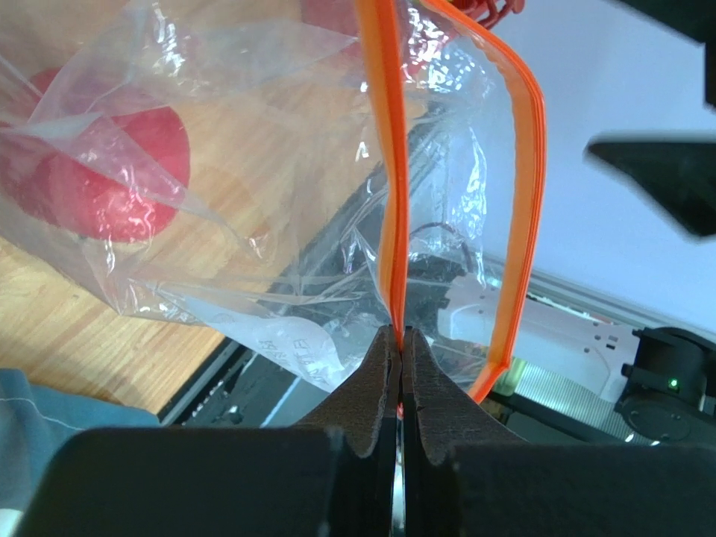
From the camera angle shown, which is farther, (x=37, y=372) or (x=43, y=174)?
(x=37, y=372)

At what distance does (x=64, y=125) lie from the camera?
0.170 m

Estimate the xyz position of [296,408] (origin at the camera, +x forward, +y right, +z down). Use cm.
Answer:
(63.3, -7.8, 18.1)

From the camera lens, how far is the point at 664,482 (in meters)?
0.029

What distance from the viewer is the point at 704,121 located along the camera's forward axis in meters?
0.558

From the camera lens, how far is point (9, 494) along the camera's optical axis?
0.203 metres

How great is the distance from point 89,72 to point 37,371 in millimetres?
217

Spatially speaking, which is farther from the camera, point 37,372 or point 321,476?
point 37,372

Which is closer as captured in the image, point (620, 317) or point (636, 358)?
point (636, 358)

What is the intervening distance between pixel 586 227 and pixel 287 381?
0.514 meters

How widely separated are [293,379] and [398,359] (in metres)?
0.506

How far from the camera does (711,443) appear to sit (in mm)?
374

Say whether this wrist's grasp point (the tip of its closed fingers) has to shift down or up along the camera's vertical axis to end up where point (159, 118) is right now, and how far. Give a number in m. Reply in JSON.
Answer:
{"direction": "up", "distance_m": 0.076}

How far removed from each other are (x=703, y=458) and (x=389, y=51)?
7.3cm

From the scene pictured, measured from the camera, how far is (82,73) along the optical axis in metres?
0.174

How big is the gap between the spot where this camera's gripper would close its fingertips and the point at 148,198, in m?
0.104

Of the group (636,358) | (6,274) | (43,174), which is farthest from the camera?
(636,358)

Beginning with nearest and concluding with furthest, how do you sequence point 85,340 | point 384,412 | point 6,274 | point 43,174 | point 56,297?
point 384,412 < point 43,174 < point 6,274 < point 56,297 < point 85,340

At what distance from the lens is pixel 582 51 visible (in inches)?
22.43

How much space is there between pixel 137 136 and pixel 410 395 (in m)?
0.145

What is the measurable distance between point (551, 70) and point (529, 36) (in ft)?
0.169

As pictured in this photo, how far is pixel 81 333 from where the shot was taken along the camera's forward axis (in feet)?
1.085

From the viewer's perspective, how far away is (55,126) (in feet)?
0.562

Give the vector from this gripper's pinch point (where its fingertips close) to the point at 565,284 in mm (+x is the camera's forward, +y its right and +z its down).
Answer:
(694, 362, 9)

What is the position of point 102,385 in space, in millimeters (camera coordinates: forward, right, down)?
(360, -181, 83)

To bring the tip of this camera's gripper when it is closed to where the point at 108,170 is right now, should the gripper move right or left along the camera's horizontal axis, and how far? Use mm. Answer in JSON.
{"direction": "left", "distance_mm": 98}

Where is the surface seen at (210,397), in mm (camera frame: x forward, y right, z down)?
(471, -138, 123)
